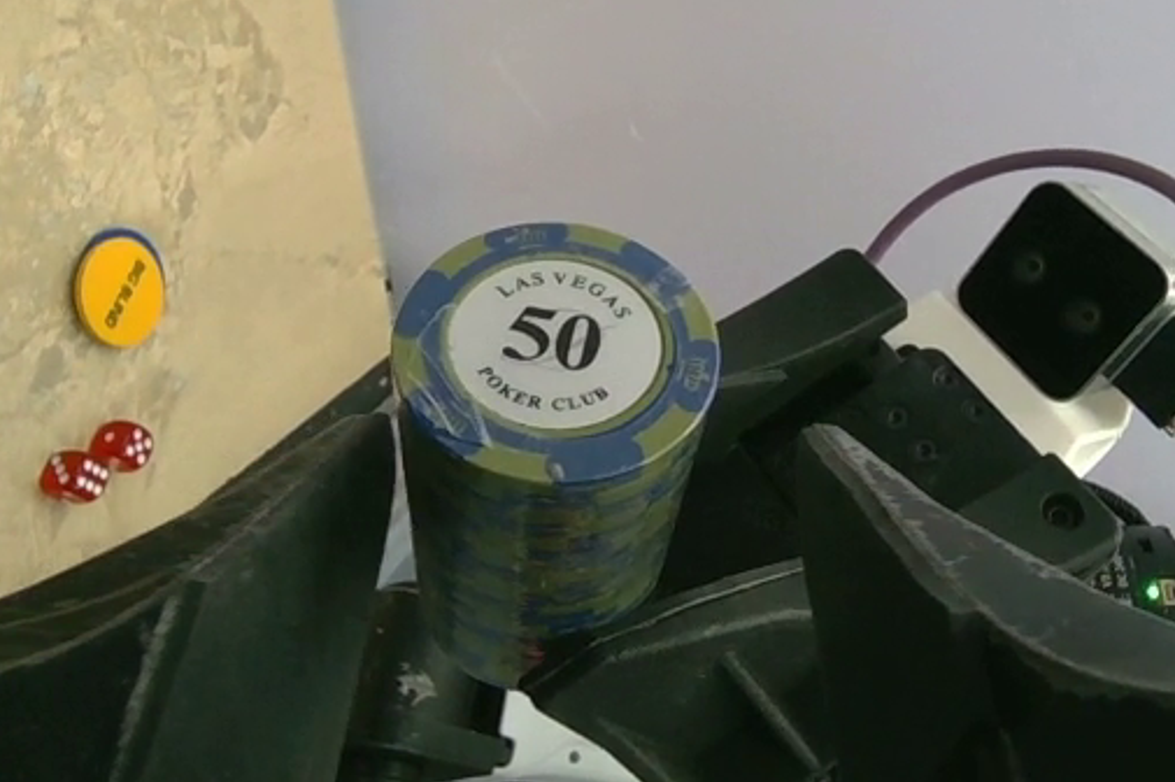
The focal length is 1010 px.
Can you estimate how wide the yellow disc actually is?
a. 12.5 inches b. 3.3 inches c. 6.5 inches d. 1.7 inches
d.
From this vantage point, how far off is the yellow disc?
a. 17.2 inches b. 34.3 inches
a.
